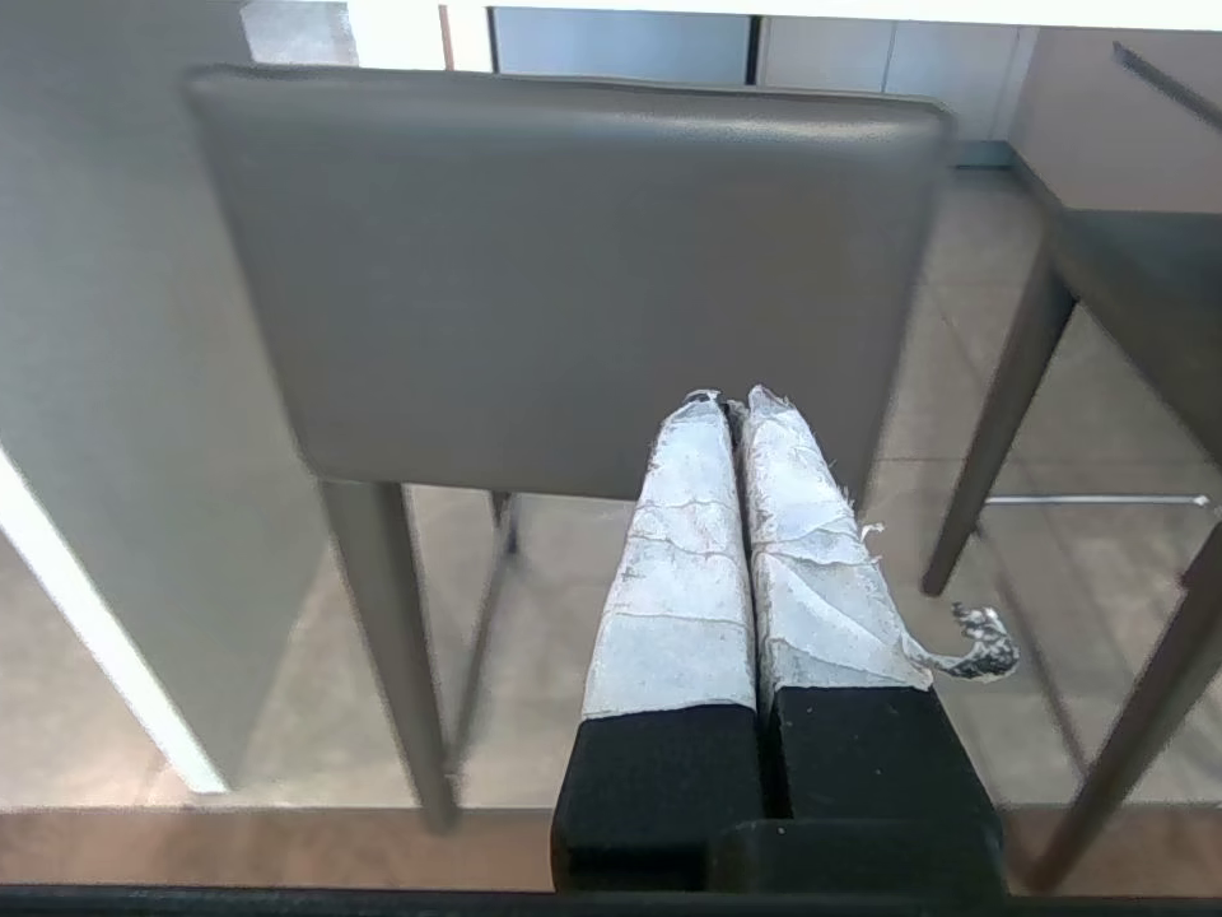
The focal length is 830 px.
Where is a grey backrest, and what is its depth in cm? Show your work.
Position in the image: (544, 252)
Opposite edges: (244, 269), (910, 306)
Size in the image = sqrt((910 - 244)^2 + (306 - 269)^2) = 667 px
Actual size ≈ 34.8 cm
Distance from the camera = focal length * actual size / size in the image = 830 * 34.8 / 667 = 43.3 cm
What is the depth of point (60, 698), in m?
0.991
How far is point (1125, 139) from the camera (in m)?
1.648
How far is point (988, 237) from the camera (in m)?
1.930
